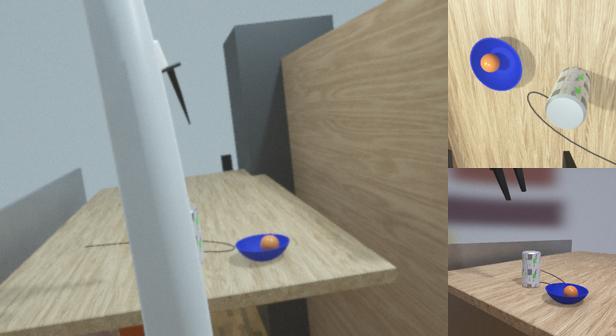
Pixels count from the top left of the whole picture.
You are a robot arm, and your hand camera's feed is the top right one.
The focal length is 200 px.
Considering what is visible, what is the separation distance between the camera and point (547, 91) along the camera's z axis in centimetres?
43.7

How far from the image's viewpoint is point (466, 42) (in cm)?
44.7

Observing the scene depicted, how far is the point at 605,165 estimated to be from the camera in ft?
1.57

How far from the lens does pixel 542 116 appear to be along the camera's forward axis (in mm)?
472

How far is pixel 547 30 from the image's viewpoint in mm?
376

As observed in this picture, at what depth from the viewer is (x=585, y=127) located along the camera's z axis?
44.8cm

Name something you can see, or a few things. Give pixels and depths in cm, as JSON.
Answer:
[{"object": "bowl", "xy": [507, 67], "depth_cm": 43.8}, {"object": "ball", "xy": [490, 62], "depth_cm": 40.0}, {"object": "can", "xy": [569, 99], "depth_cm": 28.8}]

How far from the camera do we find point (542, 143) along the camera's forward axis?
0.51 metres

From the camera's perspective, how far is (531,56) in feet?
1.35
